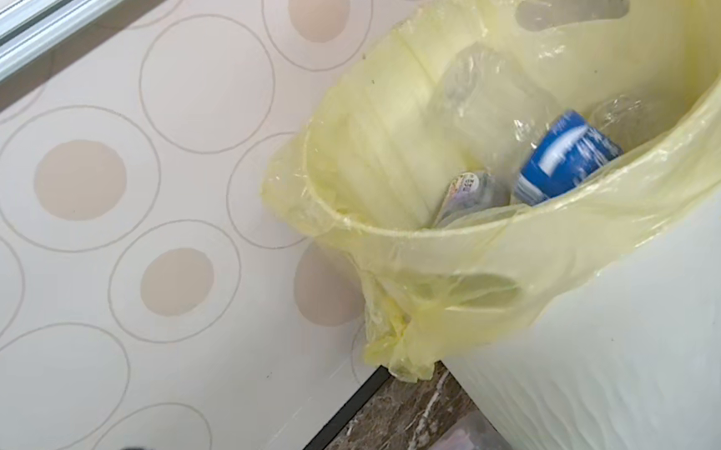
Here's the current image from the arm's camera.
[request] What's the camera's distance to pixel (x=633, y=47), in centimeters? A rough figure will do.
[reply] 38 cm.
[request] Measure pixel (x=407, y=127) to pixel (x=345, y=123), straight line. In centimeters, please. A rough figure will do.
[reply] 6 cm.
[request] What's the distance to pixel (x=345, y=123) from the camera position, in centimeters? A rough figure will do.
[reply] 40 cm.
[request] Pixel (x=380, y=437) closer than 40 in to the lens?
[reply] Yes.
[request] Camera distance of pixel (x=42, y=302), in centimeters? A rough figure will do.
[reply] 46 cm.
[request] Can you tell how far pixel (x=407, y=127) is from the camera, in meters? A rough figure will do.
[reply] 0.44 m.
